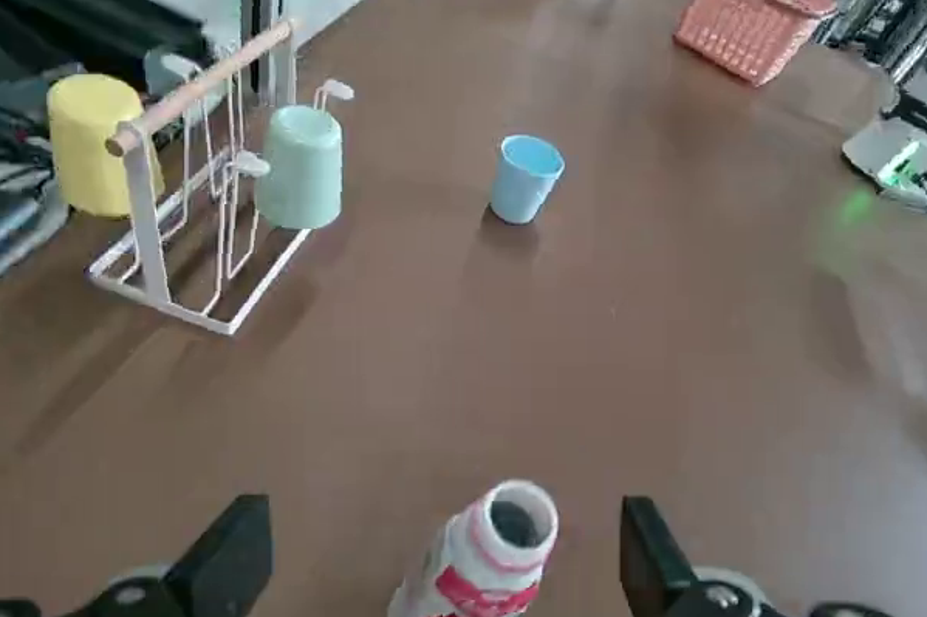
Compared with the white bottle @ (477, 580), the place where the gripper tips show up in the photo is higher.
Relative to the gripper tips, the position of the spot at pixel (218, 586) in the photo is lower.
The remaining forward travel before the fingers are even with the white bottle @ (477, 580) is 11.3 centimeters.
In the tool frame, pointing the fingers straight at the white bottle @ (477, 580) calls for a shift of 0.4 centimeters right and 9.0 centimeters down.
